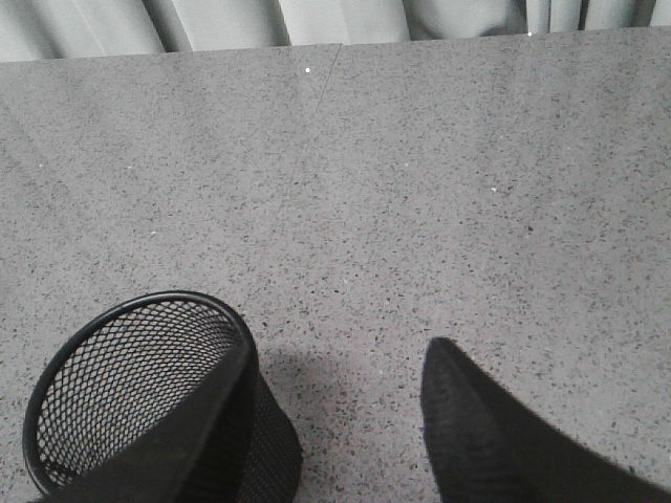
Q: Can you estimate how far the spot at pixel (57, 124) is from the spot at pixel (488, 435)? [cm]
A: 56.9 centimeters
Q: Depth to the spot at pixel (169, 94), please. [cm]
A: 53.1 centimeters
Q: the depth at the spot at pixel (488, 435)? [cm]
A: 7.5 centimeters
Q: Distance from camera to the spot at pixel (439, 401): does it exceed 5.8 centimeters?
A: yes
